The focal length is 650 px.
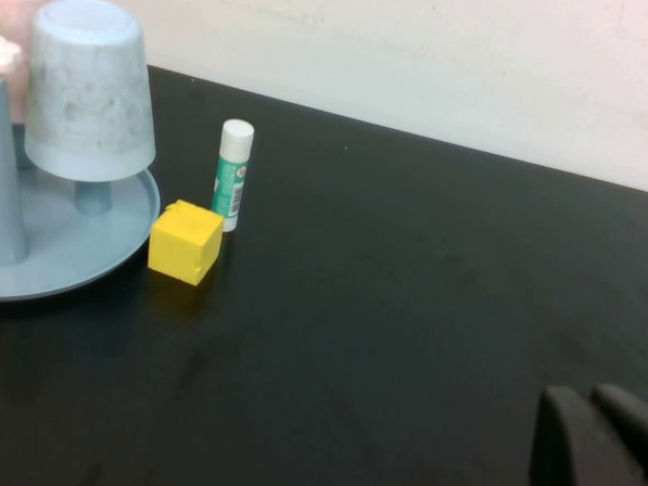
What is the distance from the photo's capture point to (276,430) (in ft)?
1.040

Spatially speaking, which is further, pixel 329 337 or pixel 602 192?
pixel 602 192

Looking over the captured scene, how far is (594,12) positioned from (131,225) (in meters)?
0.369

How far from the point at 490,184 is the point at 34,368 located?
36.6cm

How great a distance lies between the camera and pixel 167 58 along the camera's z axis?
0.549 m

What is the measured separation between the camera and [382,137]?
547 mm

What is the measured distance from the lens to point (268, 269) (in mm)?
398

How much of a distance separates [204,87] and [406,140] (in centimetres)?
17.2

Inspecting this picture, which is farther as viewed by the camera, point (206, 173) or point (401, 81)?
point (401, 81)

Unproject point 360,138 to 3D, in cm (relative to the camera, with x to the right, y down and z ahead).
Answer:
(3.0, -8.6, 53.7)

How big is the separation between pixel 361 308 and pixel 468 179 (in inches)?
7.44

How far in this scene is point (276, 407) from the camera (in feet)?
1.071

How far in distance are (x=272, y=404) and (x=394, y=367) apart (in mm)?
76

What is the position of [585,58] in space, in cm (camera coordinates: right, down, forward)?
(20.3, -14.4, 51.8)

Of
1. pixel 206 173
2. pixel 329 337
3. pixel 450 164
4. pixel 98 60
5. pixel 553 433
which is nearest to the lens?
pixel 553 433

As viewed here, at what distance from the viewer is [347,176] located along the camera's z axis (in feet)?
1.618

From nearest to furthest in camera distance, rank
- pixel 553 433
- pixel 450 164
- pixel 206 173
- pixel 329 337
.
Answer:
pixel 553 433 → pixel 329 337 → pixel 206 173 → pixel 450 164

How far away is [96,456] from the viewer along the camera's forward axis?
28.6 cm

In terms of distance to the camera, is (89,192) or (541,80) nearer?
(89,192)

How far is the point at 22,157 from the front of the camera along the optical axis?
388 millimetres

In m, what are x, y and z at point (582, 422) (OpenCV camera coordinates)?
(0.038, 0.026, 0.097)

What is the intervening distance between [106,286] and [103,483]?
114 mm

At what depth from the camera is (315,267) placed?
0.410m
